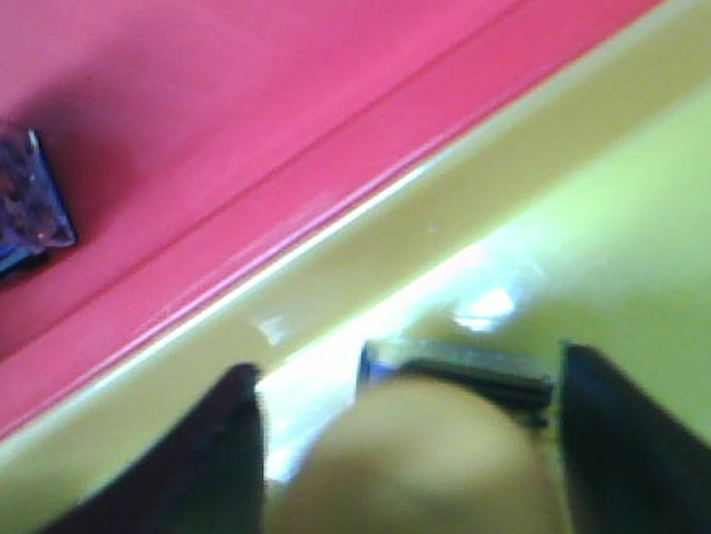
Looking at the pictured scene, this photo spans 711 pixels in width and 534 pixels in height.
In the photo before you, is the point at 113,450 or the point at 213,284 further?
the point at 113,450

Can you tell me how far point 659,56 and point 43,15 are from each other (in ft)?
0.50

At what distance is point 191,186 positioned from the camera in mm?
192

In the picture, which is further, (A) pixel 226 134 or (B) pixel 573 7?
(A) pixel 226 134

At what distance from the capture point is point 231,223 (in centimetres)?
15.6

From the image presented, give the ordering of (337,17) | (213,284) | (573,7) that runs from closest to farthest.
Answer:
(573,7) < (213,284) < (337,17)

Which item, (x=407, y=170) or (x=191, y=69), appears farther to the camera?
(x=191, y=69)

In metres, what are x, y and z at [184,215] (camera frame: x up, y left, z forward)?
(0.012, 0.040, 0.192)

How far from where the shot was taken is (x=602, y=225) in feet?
0.53

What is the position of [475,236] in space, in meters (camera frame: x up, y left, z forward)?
(0.006, -0.026, 0.169)

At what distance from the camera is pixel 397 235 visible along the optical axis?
16.1 cm

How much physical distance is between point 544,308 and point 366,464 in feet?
0.23

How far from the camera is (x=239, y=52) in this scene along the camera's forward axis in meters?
0.19

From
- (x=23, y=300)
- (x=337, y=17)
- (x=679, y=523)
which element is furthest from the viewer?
(x=23, y=300)

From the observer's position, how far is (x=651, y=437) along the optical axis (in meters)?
0.09

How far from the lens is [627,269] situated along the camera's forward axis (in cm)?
16.1

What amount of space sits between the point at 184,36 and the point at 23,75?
46 mm

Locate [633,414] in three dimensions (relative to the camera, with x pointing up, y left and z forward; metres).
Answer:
(-0.017, -0.032, 0.092)

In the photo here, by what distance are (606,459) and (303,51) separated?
12.2cm

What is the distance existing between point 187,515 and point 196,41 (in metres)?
0.14

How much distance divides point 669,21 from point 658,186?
0.04 meters

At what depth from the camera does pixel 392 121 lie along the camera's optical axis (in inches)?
5.76

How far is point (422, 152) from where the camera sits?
0.474 ft
